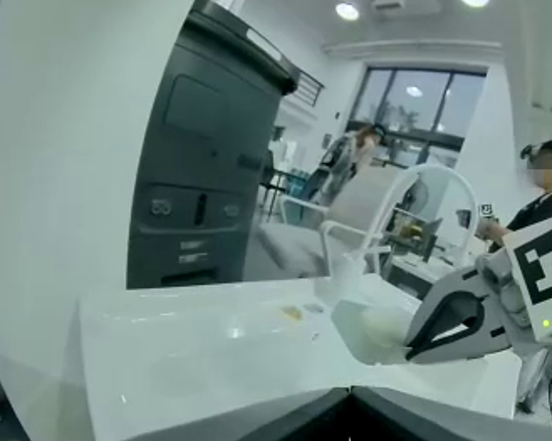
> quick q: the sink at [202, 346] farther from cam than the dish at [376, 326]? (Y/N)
Y
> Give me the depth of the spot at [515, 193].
3152 mm
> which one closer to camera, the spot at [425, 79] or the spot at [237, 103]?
the spot at [237, 103]
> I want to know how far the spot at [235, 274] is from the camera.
920 mm
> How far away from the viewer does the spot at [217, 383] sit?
255 mm
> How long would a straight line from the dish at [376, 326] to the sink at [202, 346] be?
216 mm
